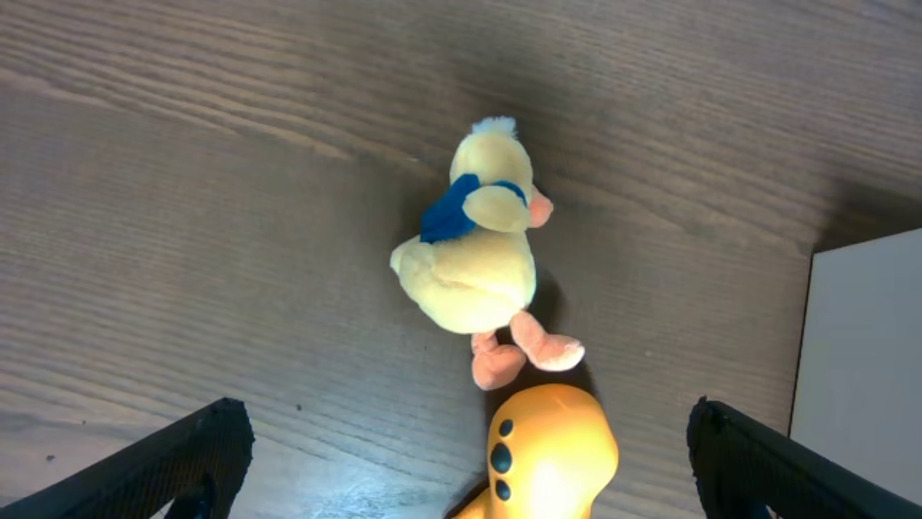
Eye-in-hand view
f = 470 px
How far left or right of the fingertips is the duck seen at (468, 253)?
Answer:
My estimate is 0.3 cm to the right.
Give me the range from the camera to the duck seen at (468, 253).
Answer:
Depth: 23.2 cm.
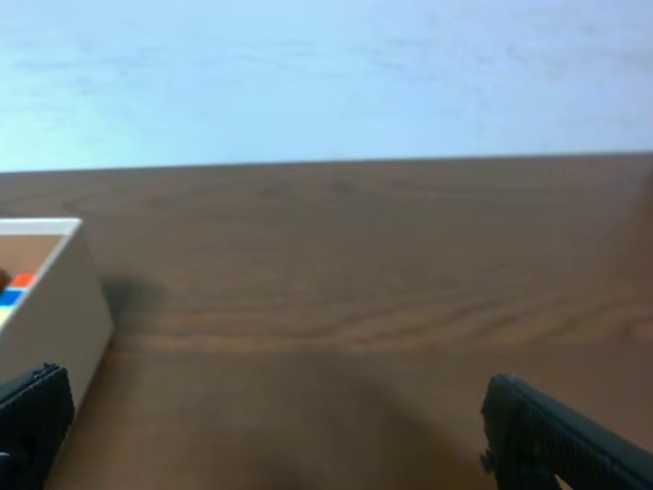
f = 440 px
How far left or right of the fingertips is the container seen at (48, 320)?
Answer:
My estimate is 13.0 cm to the left.
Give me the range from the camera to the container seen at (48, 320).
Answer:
Depth: 25.1 cm.
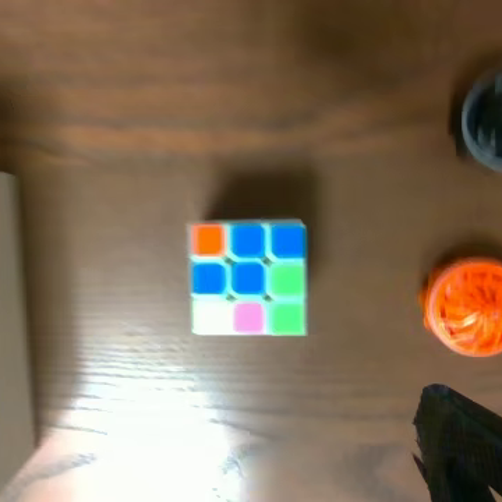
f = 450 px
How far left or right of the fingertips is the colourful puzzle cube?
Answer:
My estimate is 2.3 cm to the right.
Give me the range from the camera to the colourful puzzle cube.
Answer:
Depth: 22.2 cm.
